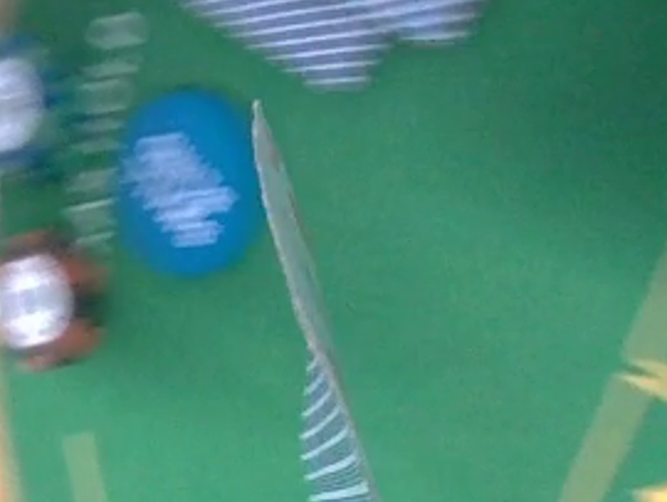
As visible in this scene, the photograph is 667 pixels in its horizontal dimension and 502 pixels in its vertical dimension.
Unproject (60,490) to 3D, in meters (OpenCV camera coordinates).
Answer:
(-0.084, 0.074, 0.298)

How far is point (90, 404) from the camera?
28.7 centimetres

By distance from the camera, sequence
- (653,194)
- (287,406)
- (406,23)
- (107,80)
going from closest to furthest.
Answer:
1. (653,194)
2. (406,23)
3. (287,406)
4. (107,80)

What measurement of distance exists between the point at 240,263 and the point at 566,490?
100 mm

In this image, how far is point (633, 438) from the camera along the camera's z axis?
191 mm

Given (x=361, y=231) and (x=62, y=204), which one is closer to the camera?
(x=361, y=231)

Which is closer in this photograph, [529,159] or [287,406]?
[529,159]

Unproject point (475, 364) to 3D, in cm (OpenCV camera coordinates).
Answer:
(3.1, 2.5, 21.2)

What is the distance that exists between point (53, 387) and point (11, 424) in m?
0.03

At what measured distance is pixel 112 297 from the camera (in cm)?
27.8

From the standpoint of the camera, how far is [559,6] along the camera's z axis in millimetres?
197

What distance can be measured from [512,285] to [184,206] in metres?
0.09

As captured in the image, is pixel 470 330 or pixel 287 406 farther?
pixel 287 406

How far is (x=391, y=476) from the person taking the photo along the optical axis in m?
0.23

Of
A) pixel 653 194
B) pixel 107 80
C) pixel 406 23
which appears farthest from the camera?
pixel 107 80

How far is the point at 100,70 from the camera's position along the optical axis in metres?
0.28

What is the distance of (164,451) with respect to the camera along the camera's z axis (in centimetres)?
27.0

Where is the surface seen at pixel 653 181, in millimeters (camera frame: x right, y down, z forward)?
(62, -13, 187)

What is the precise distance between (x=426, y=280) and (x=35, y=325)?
4.94 inches

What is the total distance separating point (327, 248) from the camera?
0.765ft

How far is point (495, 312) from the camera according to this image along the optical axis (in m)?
0.21

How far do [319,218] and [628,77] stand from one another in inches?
3.17

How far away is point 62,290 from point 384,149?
0.11 metres
